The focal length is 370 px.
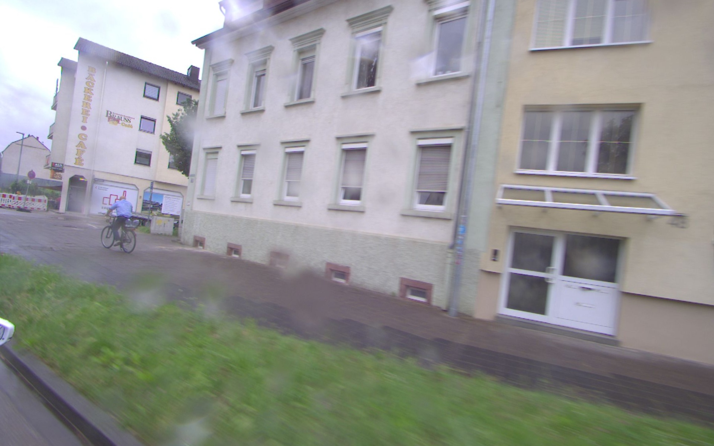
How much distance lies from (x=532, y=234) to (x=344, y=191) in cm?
550

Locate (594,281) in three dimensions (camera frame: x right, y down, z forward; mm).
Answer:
(4922, 981, 7642)

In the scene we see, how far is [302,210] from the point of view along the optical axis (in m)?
12.1

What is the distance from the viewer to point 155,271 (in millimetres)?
8871

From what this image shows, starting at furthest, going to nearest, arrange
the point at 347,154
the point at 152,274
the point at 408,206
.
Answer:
the point at 347,154 > the point at 408,206 > the point at 152,274

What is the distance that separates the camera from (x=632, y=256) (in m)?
7.23

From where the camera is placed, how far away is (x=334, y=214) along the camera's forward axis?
11.2 meters

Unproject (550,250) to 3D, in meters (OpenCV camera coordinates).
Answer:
(4.16, 0.36, 7.96)

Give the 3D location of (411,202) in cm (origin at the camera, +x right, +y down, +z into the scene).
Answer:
(140, -79, 969)

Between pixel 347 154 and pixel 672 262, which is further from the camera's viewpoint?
pixel 347 154

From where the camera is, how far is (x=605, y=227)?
7.43 meters

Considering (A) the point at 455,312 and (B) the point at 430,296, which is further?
(B) the point at 430,296

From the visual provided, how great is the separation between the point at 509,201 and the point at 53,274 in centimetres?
862

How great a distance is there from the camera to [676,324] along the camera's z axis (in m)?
6.99

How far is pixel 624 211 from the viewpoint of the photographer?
6.46 metres

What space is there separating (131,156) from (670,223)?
116 ft

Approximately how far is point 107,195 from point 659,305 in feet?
117

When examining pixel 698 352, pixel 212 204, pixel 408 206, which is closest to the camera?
pixel 698 352

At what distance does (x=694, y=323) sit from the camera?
6895mm

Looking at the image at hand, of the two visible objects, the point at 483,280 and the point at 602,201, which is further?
the point at 483,280

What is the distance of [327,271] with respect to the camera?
1113 cm

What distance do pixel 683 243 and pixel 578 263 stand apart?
1.76m

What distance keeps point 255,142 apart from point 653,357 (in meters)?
13.0
